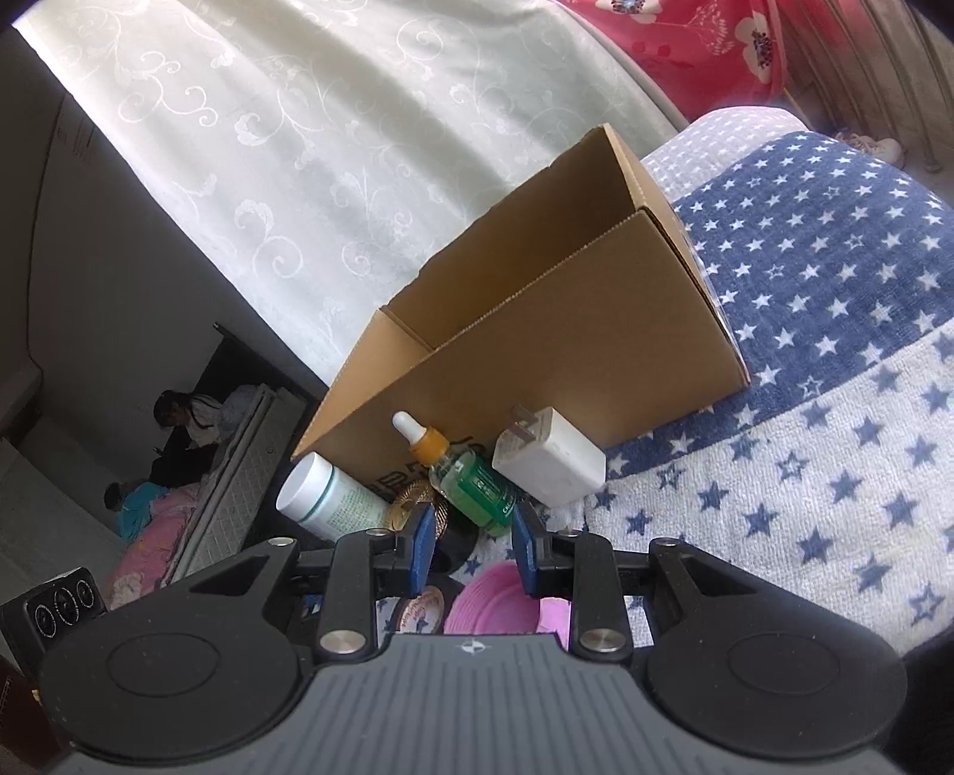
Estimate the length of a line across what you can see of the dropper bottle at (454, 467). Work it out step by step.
True span ~ 3.0 cm
Edge pixels: (436, 489), (470, 449)
Span in the image = sqrt((470 - 436)**2 + (489 - 449)**2) = 52 px
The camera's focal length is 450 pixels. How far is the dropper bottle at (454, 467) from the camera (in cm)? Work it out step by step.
Depth = focal length * true span / span in the image = 450 * 3.0 / 52 = 26.0 cm
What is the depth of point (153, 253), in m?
1.806
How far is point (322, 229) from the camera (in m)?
0.626
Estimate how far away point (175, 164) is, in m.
0.467
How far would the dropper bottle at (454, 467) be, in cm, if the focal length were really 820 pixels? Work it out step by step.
Depth = focal length * true span / span in the image = 820 * 3.0 / 52 = 47.3 cm
